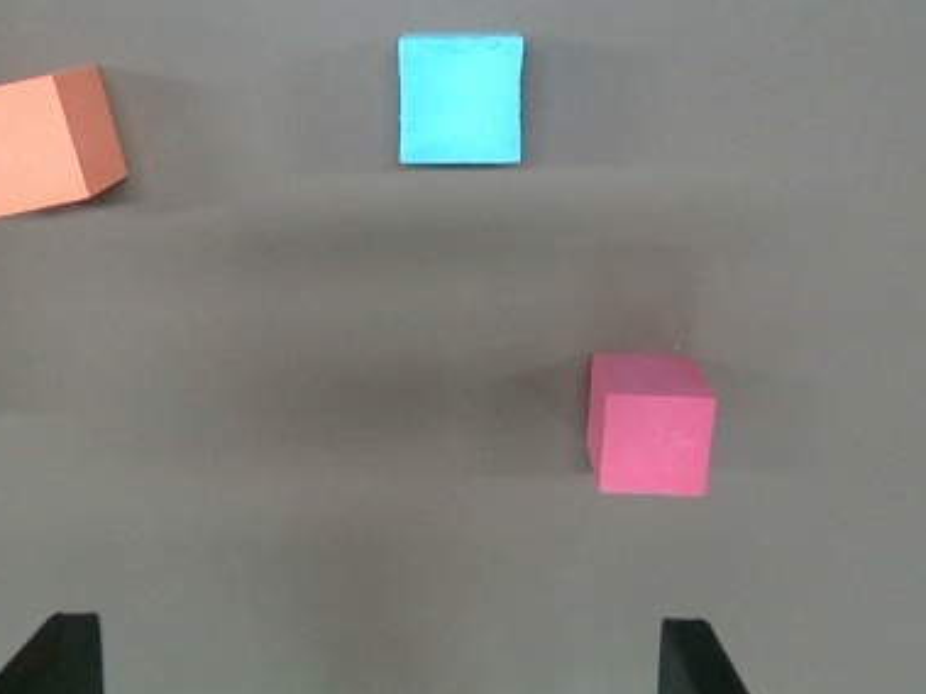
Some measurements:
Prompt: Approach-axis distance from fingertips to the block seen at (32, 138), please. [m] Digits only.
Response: 0.306

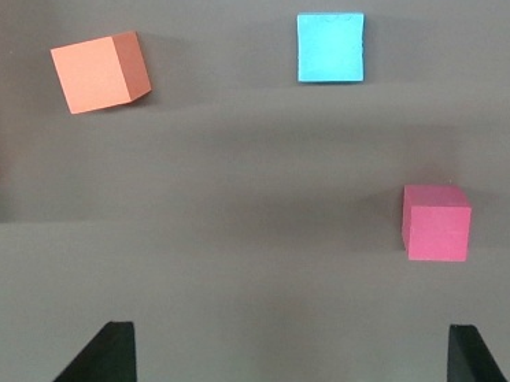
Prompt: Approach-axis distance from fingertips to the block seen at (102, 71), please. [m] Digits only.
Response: 0.325

